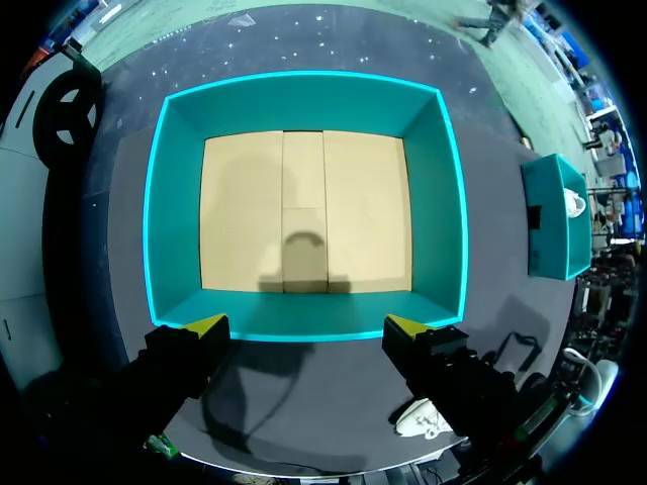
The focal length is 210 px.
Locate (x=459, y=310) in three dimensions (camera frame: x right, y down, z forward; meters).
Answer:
(0.168, 0.081, 0.201)

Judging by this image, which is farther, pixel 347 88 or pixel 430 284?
pixel 430 284

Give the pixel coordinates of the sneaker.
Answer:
(421, 420)

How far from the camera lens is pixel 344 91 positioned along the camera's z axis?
224mm

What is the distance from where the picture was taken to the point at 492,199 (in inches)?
13.48

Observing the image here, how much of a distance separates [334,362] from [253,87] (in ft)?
1.440

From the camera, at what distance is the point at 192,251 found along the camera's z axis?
30.1 centimetres

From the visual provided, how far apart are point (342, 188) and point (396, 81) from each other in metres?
0.185

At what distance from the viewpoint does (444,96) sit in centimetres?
33.2

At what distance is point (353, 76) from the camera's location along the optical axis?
195 mm

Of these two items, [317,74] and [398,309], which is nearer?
[317,74]

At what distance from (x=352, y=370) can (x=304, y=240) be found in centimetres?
25.0

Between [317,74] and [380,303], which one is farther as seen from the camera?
[380,303]

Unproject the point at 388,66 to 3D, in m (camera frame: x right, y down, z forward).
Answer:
(0.156, -0.380, 0.326)

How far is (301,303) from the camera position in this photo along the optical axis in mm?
283

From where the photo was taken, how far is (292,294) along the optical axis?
0.319 metres

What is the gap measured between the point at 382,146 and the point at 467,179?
19.5 centimetres

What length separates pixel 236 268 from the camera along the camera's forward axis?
12.77 inches
